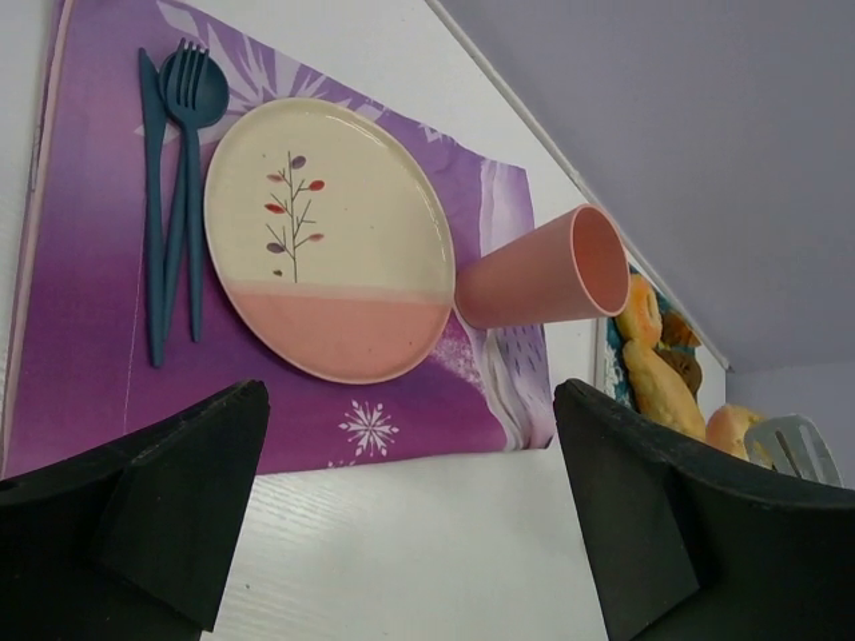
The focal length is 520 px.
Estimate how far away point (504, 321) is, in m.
0.438
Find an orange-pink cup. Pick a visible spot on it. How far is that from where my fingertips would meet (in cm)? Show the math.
Where the fingertips would meet: at (410, 385), depth ≈ 14.9 cm
Orange-pink cup: at (565, 270), depth ≈ 36.5 cm
Ahead = object depth - fingertip depth = 36.5 - 14.9 = 21.6 cm
Right of the fingertips ≈ 10.0 cm
Down from the fingertips ≈ -5.6 cm
Distance = √(ahead² + right² + down²) = √(21.6² + 10.0² + (-5.6)²) = 24.5 cm
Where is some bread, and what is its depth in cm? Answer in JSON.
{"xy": [639, 321], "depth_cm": 63.7}
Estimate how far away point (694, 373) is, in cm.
68.3
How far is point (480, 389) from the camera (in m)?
0.448
